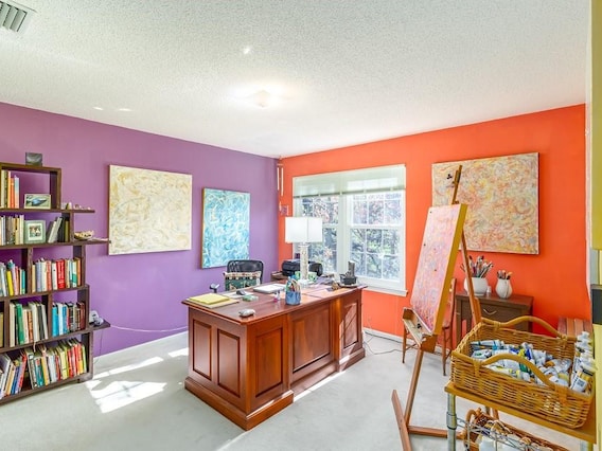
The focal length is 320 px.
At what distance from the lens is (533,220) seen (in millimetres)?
3072

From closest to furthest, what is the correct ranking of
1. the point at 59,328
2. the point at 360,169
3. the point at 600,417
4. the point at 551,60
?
the point at 600,417
the point at 551,60
the point at 59,328
the point at 360,169

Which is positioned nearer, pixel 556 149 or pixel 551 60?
pixel 551 60

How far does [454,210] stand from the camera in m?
2.11

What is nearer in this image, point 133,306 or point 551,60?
point 551,60

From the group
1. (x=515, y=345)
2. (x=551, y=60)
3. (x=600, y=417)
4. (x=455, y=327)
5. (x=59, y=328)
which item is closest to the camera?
(x=600, y=417)

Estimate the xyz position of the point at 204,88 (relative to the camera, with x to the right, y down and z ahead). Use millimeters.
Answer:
(-768, -1081, 2462)

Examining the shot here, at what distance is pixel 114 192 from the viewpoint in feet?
10.9

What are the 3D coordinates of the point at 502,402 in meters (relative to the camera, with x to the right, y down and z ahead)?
(0.77, 0.68, 1.24)

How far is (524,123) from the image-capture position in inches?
124

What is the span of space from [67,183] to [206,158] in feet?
5.42

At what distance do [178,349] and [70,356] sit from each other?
1076 millimetres

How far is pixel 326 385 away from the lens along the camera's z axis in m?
2.81

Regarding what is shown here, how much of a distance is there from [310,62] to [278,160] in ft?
10.4

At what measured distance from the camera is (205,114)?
307 cm

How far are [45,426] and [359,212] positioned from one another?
12.5ft

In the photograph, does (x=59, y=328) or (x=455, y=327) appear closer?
(x=59, y=328)

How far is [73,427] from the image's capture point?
7.09 ft

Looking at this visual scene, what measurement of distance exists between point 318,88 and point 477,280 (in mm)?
2324

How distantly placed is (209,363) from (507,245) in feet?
9.79

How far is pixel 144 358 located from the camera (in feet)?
10.8

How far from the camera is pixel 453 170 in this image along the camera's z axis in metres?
3.50

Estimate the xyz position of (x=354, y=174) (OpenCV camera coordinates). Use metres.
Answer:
(0.72, -0.70, 4.33)
